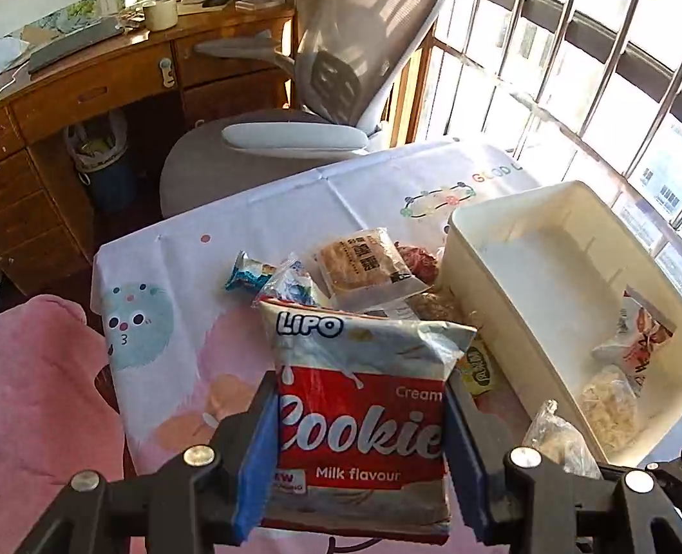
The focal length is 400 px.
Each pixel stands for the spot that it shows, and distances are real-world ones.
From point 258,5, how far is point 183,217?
2.689ft

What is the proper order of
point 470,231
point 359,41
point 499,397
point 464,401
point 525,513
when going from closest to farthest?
1. point 525,513
2. point 464,401
3. point 499,397
4. point 470,231
5. point 359,41

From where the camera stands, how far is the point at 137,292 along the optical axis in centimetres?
43.8

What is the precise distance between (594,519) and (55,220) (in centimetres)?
143.8

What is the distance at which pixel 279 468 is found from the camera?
9.8 centimetres

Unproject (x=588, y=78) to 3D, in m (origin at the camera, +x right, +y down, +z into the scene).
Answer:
(0.429, -0.351, 0.530)

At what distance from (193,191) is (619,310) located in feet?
2.749

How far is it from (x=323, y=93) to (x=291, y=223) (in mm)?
528

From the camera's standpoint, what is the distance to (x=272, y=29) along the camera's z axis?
951mm

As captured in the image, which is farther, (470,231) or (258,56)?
(258,56)

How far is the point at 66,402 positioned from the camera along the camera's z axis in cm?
50.6

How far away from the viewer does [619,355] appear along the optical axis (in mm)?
367

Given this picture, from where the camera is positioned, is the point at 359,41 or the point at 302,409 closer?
the point at 302,409

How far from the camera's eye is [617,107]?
0.501 meters

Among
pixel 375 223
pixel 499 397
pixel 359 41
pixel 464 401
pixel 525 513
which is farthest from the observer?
pixel 359 41

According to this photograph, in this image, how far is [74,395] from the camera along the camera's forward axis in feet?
1.757

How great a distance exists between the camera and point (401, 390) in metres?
0.106

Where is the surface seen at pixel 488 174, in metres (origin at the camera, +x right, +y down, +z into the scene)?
(0.238, -0.168, 0.596)

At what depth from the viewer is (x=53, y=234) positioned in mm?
1086

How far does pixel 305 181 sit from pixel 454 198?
0.219 metres

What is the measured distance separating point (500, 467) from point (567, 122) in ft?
2.431

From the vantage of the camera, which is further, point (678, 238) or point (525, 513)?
point (678, 238)

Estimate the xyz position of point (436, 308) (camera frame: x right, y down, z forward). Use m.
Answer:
(0.099, 0.032, 0.404)
